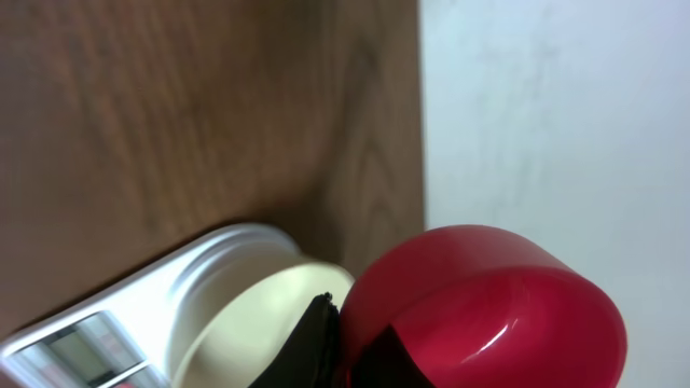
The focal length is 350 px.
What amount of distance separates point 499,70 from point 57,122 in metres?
0.386

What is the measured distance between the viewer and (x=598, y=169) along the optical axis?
1.121 ft

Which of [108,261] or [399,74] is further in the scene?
[399,74]

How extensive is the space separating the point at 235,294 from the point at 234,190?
11.4 cm

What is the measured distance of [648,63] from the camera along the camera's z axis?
277 millimetres

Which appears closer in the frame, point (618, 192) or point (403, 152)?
point (618, 192)

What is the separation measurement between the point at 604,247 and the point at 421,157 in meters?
0.242

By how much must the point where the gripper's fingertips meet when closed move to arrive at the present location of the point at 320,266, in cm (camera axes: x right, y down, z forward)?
(-2.0, 2.5, 18.7)

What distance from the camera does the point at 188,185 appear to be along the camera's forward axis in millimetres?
291

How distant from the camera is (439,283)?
0.233 feet

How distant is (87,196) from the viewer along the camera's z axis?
245mm

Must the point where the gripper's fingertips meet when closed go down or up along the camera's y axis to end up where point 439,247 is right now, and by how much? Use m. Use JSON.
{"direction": "up", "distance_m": 0.021}

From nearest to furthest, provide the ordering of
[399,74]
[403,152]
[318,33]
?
[318,33] < [399,74] < [403,152]

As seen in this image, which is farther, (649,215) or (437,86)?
(437,86)

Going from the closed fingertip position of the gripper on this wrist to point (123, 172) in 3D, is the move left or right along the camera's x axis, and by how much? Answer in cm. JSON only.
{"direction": "left", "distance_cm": 16.3}

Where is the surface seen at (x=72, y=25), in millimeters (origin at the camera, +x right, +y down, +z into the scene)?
(-166, -102, 210)

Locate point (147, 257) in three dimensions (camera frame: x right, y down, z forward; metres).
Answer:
(-0.165, 0.052, 0.287)

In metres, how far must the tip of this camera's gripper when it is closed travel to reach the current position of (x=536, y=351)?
0.062

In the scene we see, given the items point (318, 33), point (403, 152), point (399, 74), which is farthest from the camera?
point (403, 152)

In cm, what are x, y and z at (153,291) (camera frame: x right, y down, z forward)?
(-15.5, 7.8, 27.8)

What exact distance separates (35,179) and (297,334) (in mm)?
245

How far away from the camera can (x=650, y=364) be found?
0.398 meters

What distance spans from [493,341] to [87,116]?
26.8 cm

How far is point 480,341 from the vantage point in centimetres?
11.3

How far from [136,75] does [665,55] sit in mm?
393

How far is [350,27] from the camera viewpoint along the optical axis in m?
0.347

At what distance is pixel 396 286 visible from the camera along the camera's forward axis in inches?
2.99
